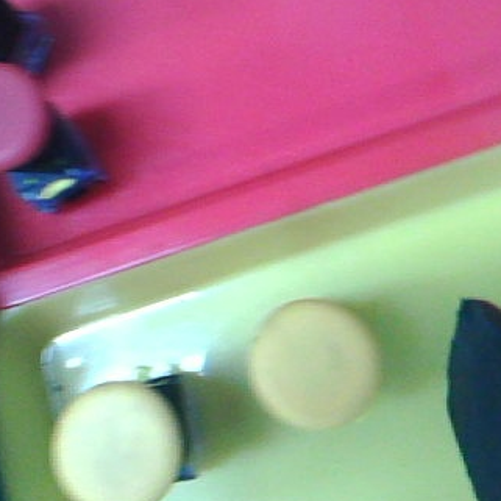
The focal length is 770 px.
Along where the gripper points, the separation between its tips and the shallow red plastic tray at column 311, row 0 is 24.1 cm.
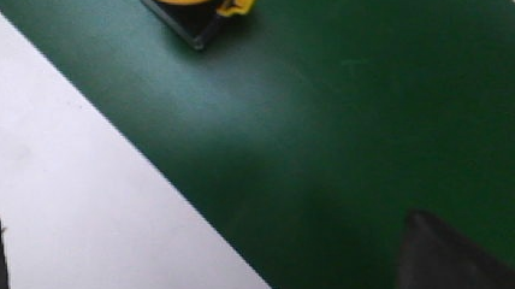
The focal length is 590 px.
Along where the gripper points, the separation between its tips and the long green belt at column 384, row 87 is 12.1 cm.
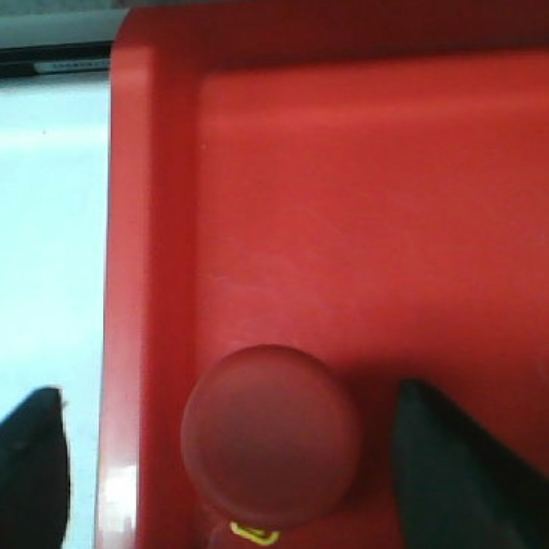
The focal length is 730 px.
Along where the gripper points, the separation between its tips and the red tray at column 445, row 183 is 13.6 cm.
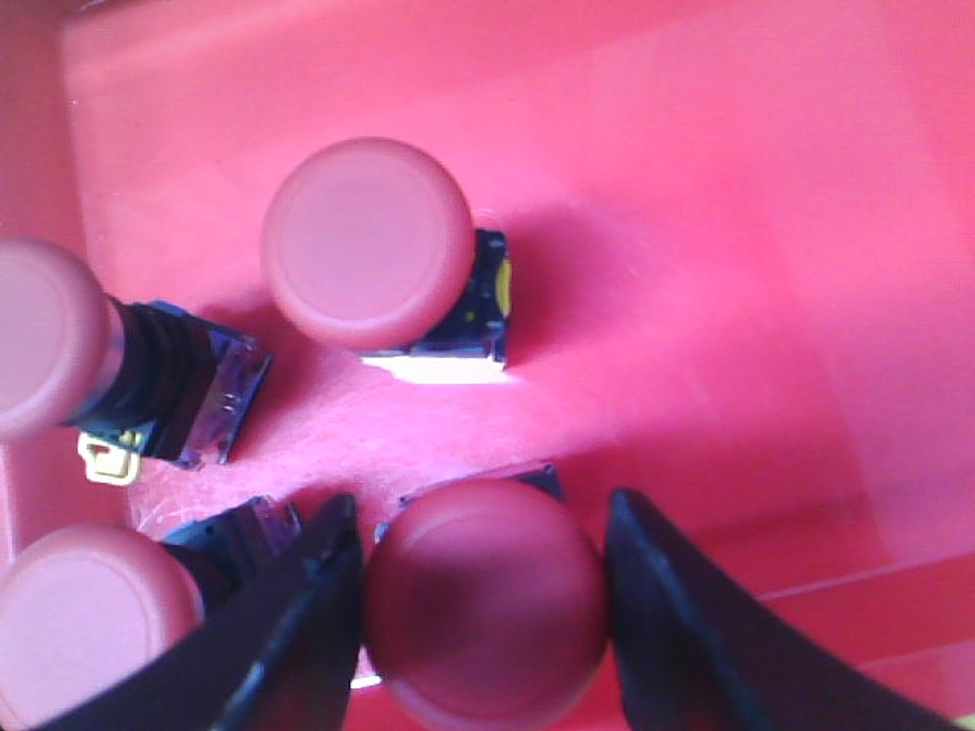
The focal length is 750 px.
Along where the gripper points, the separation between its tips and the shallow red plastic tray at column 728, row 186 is 11.1 cm.
